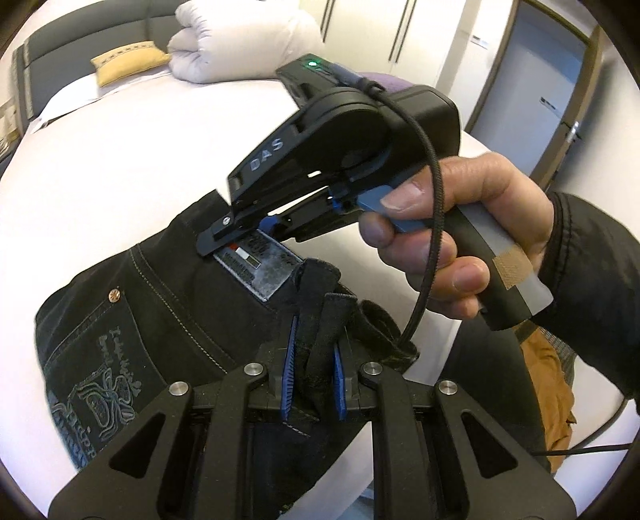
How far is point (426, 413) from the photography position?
0.066 m

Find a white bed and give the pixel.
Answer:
(120,168)

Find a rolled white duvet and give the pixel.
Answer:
[244,40]

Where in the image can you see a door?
(540, 88)

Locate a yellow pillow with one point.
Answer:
[128, 62]

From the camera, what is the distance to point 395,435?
5.1cm

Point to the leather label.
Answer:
[260,268]
